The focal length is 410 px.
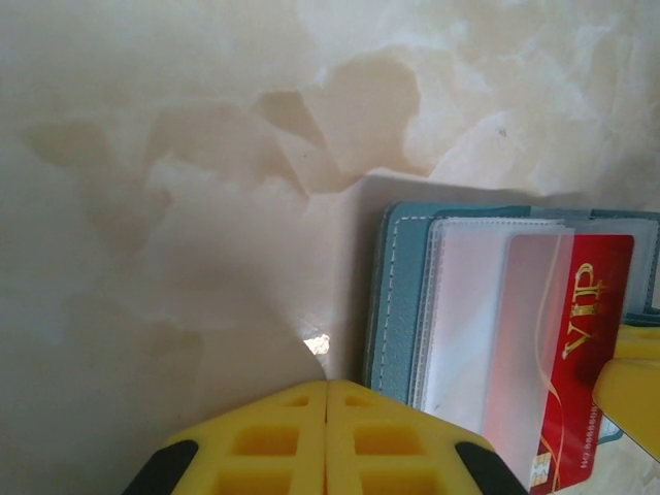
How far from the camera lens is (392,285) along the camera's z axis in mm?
89

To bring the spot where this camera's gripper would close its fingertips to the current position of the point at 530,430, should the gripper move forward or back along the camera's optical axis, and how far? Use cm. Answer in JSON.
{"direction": "forward", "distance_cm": 2.7}

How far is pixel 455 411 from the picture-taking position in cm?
10.6

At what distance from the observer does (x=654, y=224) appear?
0.161 metres

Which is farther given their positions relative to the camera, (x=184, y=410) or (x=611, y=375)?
(x=611, y=375)

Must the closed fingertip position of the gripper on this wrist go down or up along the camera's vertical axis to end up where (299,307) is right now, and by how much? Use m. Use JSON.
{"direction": "up", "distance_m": 0.022}

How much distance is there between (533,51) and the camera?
0.114 metres

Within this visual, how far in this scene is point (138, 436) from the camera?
0.236 ft

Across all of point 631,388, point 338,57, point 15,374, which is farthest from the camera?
point 631,388

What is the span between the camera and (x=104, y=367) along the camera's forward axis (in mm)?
67

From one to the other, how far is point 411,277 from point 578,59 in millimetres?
97

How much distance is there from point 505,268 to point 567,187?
0.175 feet

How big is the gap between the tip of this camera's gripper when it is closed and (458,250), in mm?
47

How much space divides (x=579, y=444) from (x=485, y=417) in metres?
0.047

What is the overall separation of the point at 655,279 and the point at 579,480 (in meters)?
0.091

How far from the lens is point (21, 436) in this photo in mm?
62

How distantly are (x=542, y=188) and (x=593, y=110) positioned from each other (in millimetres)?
37

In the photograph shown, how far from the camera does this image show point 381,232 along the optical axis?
3.53 inches

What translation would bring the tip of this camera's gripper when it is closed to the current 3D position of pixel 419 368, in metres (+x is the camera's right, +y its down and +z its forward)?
(0.022, -0.006, 0.002)

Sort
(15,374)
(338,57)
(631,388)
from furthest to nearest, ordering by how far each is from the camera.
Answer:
(631,388)
(338,57)
(15,374)

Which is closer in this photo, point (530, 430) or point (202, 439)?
point (202, 439)

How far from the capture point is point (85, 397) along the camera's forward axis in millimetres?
66

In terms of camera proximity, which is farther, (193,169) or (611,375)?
(611,375)

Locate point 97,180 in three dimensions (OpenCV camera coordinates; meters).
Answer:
(-0.035, -0.011, 0.062)

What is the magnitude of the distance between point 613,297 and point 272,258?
11.3 centimetres

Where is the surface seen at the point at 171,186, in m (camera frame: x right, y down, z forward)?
(-0.025, -0.011, 0.068)

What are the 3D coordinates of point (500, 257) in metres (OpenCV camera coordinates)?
(0.046, 0.002, 0.104)
